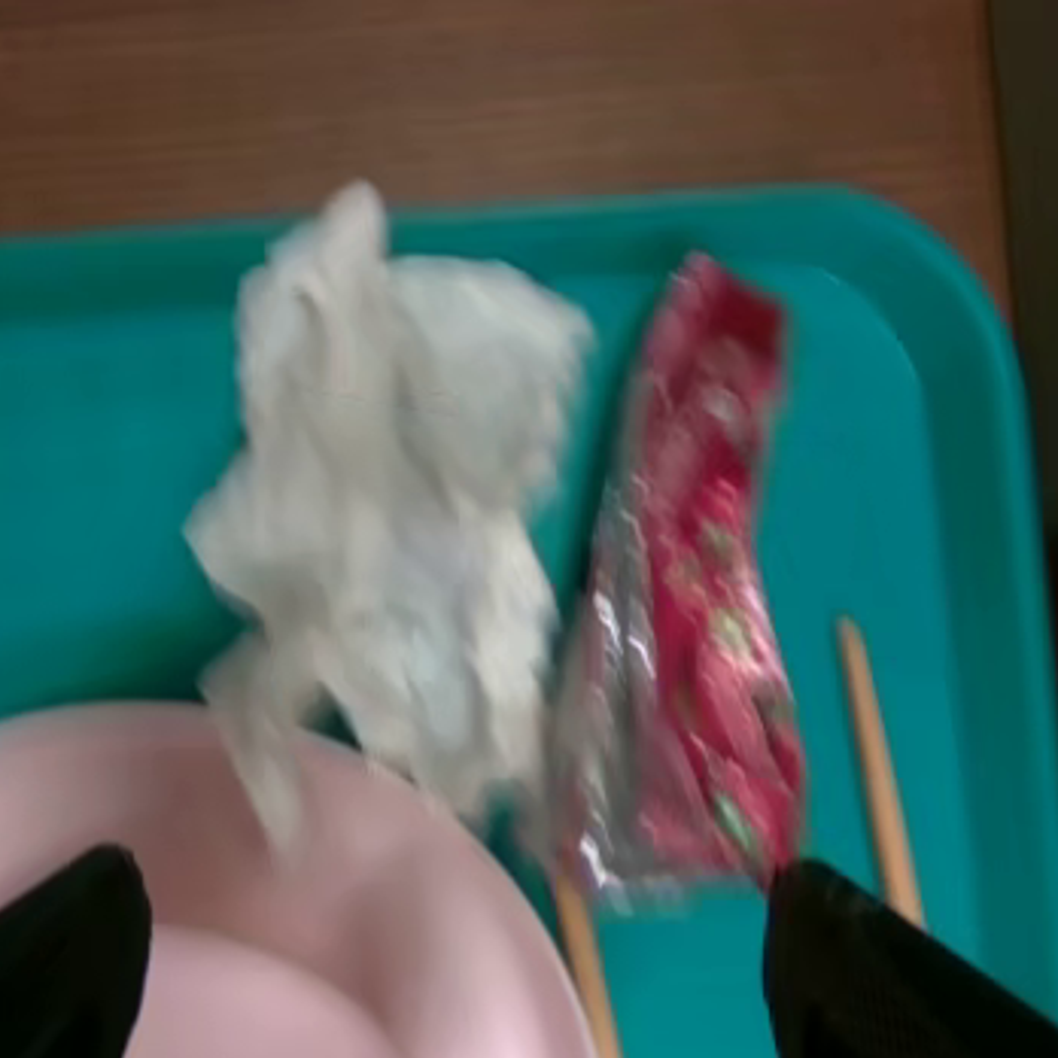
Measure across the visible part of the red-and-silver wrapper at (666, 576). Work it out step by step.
True size ≈ 12.1 cm
Endpoints: (655, 313), (680, 893)
Size in pixels = √((680 − 655)² + (893 − 313)²) = 581 px
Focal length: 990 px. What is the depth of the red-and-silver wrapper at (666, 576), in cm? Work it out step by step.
Distance = focal length × true size / size in pixels = 990 × 12.1 / 581 = 20.6 cm
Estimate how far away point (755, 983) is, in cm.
22.9
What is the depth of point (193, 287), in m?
0.215
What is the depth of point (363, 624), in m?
0.193
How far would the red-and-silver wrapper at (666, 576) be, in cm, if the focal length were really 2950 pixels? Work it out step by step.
Distance = focal length × true size / size in pixels = 2950 × 12.1 / 581 = 61.4 cm
